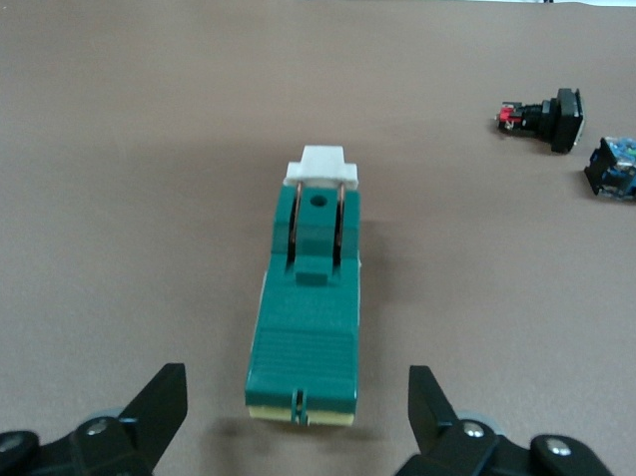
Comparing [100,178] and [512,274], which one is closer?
[512,274]

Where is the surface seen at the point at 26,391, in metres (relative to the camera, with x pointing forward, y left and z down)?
(0.168, 0.127, 0.067)

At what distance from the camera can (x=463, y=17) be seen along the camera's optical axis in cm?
54.3

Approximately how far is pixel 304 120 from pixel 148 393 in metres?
0.261

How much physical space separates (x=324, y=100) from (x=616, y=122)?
0.267 m

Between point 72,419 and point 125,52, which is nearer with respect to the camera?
point 72,419

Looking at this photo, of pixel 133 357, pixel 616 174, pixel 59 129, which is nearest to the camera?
pixel 133 357

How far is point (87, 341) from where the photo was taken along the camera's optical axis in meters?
0.185

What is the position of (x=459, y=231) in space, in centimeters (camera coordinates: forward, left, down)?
(24.5, -9.0, -0.4)

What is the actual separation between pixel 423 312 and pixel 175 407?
126mm

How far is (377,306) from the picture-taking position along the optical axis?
20.3cm

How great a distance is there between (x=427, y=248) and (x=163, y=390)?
6.43 inches

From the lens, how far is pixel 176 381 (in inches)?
5.63

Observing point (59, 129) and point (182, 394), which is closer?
point (182, 394)

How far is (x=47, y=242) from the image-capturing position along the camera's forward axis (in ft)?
0.749

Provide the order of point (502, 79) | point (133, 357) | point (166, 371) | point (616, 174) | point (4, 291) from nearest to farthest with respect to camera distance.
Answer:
point (166, 371) → point (133, 357) → point (4, 291) → point (616, 174) → point (502, 79)

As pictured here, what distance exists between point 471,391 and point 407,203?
13.0 cm

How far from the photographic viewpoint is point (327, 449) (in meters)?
0.154

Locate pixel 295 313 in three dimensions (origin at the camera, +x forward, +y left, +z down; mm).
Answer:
(164, 10, 32)

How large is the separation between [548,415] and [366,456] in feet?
0.272

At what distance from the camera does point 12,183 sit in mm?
266

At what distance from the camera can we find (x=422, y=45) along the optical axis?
464mm

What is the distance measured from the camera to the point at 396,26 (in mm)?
509
